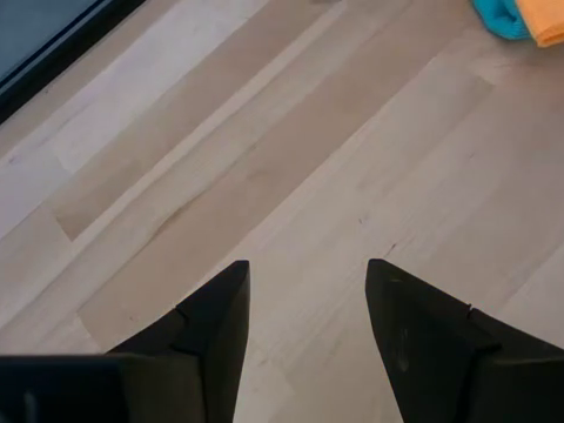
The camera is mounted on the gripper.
Q1. Which way is the towel at (558, 19), left or right of the gripper jaws?
A1. right

Q2. Homework: in the wrist camera image, how far above or below the gripper axis is the towel at (558, 19)?
A2. 3.5 inches up

Q3. Report the distance the towel at (558, 19) lies ahead of the fingertips along the gripper's heading.
A3. 6.4 inches

